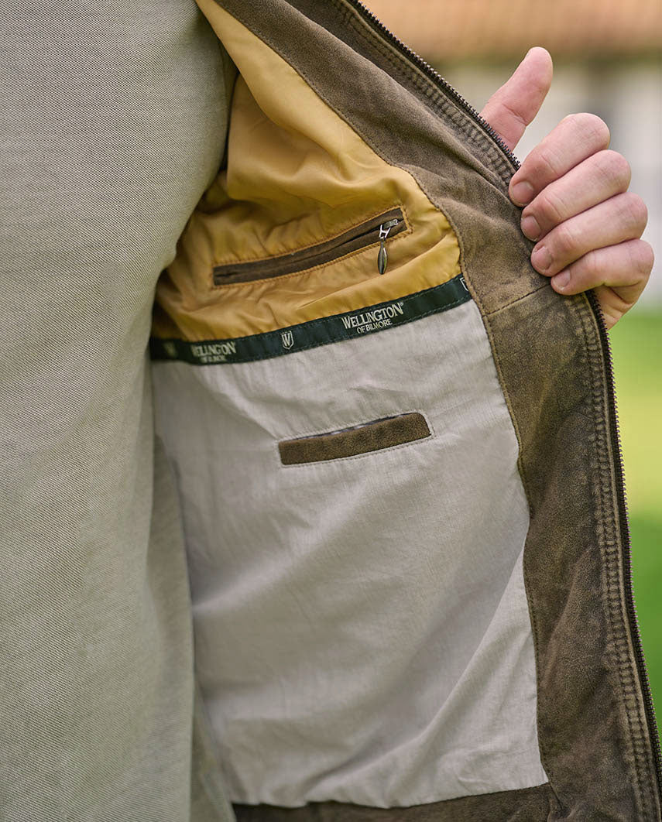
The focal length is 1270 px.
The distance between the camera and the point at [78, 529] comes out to 63.4 centimeters.
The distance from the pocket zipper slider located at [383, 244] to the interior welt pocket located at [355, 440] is 10.2 centimeters.
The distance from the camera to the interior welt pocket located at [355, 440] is 66.2 centimeters.
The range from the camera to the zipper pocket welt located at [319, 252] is 67.3 centimeters.
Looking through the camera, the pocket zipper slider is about 64.4 centimeters away.
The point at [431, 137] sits 63.7 centimeters from the camera.
